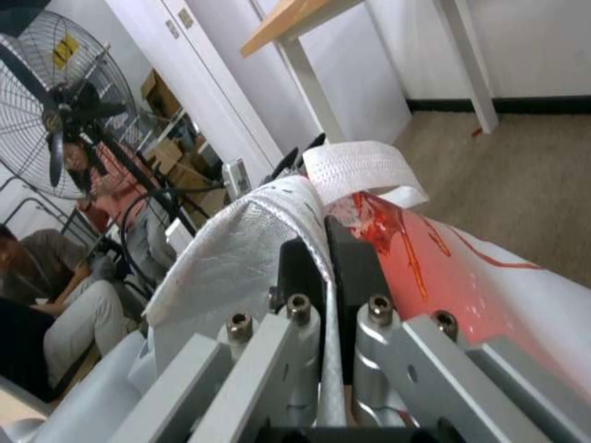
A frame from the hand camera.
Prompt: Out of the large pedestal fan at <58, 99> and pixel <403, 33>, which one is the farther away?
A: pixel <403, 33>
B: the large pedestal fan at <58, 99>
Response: A

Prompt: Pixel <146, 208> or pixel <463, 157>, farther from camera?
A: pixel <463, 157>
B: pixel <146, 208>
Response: B

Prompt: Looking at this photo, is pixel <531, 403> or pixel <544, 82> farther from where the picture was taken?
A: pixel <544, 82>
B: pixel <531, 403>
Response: A

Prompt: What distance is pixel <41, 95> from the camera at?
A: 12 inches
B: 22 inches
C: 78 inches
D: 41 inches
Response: D

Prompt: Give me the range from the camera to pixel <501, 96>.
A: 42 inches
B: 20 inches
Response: A

